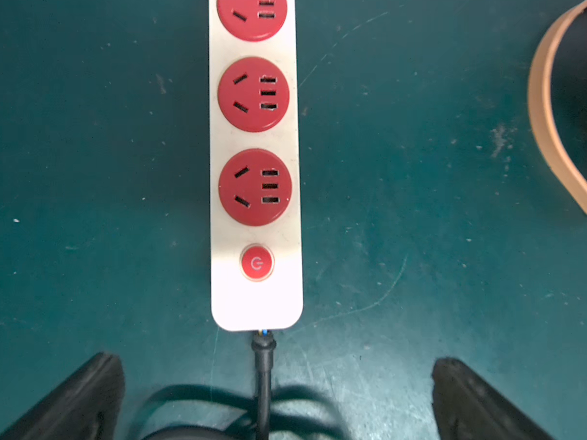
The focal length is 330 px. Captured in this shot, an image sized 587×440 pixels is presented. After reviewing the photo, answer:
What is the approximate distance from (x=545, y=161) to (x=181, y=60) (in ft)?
0.77

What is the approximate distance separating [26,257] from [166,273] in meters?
0.07

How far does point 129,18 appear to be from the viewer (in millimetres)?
177

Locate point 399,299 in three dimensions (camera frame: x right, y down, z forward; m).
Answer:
(0.062, 0.043, 0.201)

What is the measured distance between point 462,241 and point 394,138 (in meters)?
0.07

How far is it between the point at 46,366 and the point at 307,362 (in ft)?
0.46

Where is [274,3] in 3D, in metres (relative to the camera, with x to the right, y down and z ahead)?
(-0.010, -0.102, 0.156)

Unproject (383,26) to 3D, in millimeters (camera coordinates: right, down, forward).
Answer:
(56, -114, 198)

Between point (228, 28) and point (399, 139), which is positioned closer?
point (228, 28)

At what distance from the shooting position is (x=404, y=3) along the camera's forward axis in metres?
0.20

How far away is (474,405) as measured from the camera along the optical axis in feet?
0.27

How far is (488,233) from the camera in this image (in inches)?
8.20

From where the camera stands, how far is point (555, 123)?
0.21 meters

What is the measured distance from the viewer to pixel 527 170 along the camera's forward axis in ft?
0.69

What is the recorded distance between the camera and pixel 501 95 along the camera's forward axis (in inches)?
8.22

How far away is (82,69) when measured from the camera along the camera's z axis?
0.17 meters

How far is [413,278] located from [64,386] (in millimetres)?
175

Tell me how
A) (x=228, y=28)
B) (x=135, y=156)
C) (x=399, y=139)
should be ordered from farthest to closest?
1. (x=399, y=139)
2. (x=135, y=156)
3. (x=228, y=28)

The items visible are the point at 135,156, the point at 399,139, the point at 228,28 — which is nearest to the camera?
the point at 228,28

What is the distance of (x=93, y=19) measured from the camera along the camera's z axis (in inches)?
6.86

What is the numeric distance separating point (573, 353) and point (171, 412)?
24.3cm
